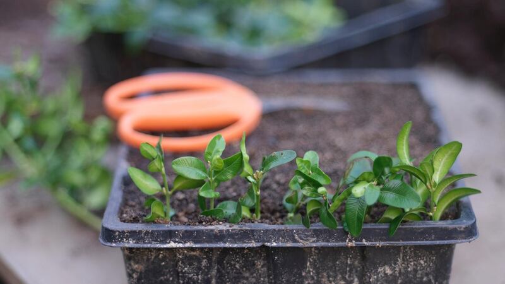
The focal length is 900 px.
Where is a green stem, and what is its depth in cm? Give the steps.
Position in the image: (166, 192)
Edges: (163, 161), (169, 221)
Span in pixels = sqrt((169 - 163)^2 + (221 - 161)^2) = 60 px
Real span ≈ 3.4 cm
Depth = focal length * real span / span in pixels = 900 * 3.4 / 60 = 51.0 cm
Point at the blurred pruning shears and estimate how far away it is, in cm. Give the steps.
Position in the image: (189, 108)
Edges: (105, 108), (346, 106)
Span in pixels = sqrt((346 - 105)^2 + (108 - 106)^2) = 241 px
Real span ≈ 16.7 cm
Depth = focal length * real span / span in pixels = 900 * 16.7 / 241 = 62.4 cm
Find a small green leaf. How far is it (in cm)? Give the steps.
Position in the image: (452, 199)
Edges: (433, 214), (473, 188)
Span in pixels = sqrt((473 - 433)^2 + (214 - 188)^2) = 48 px
Real span ≈ 2.6 cm
Depth = focal length * real span / span in pixels = 900 * 2.6 / 48 = 48.8 cm
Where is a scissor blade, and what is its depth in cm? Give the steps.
Position in the image: (303, 104)
Edges: (262, 104), (348, 105)
Span in pixels = sqrt((348 - 262)^2 + (105 - 104)^2) = 86 px
Real span ≈ 6.3 cm
Depth = focal length * real span / span in pixels = 900 * 6.3 / 86 = 65.9 cm
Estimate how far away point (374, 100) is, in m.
0.673
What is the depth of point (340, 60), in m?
0.871
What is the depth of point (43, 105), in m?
0.694
